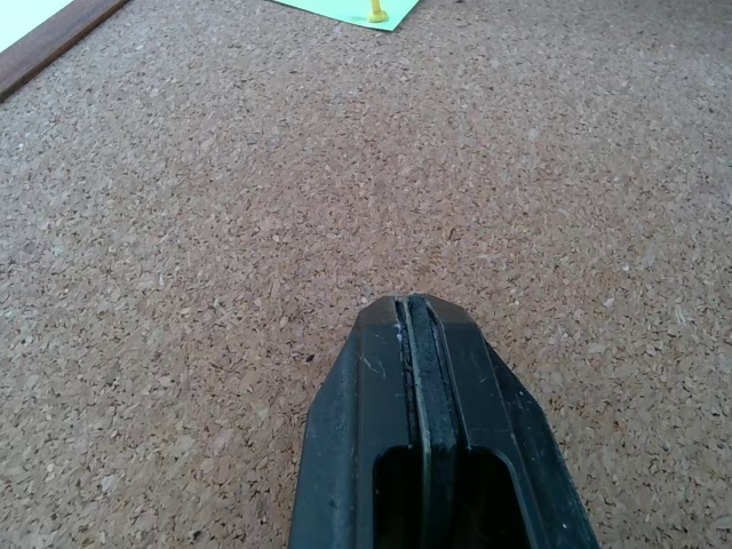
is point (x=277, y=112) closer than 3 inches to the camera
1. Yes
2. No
2
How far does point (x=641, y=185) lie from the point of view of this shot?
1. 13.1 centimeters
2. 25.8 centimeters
1
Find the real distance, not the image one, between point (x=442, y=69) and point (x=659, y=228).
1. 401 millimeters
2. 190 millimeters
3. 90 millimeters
3
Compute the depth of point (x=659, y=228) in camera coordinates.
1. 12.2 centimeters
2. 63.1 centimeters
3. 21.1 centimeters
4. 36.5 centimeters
1
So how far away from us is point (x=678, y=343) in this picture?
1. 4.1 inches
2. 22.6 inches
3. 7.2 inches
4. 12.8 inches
1
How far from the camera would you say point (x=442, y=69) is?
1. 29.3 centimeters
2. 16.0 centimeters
2
